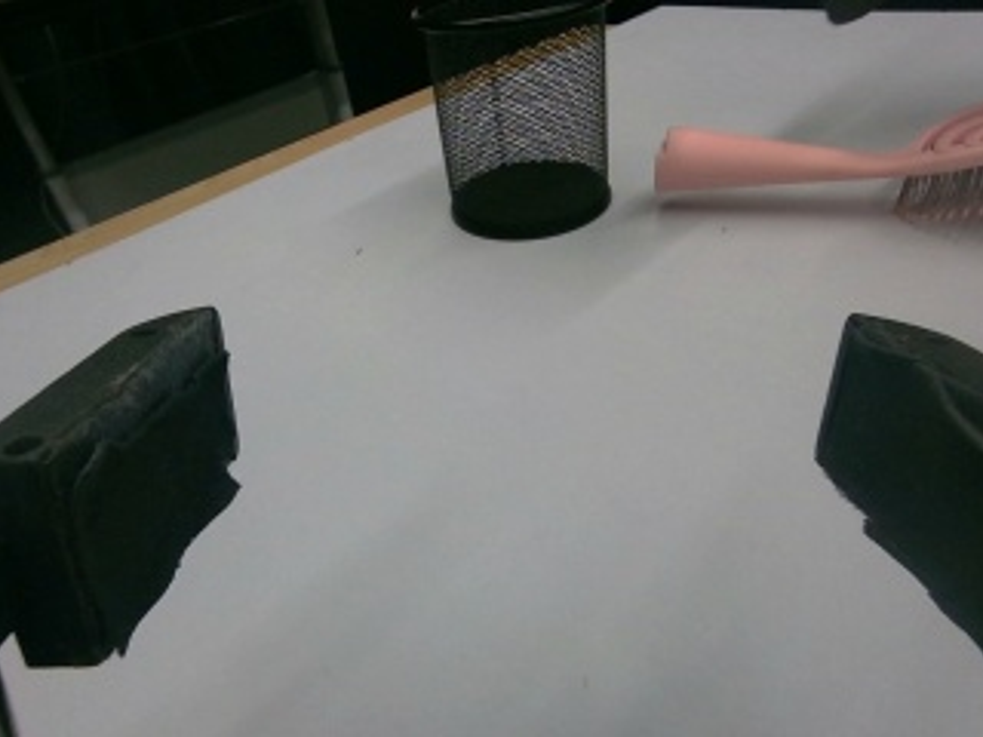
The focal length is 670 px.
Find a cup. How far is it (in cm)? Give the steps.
Location: (520, 118)
Edges: (436, 120), (605, 117)
Size in pixels = √((605 − 436)² + (120 − 117)²) = 169 px
True size ≈ 7.8 cm
Depth = focal length × true size ÷ size in pixels = 670 × 7.8 ÷ 169 = 30.9 cm
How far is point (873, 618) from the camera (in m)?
0.15
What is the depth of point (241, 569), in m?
0.18
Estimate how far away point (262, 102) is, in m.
1.74
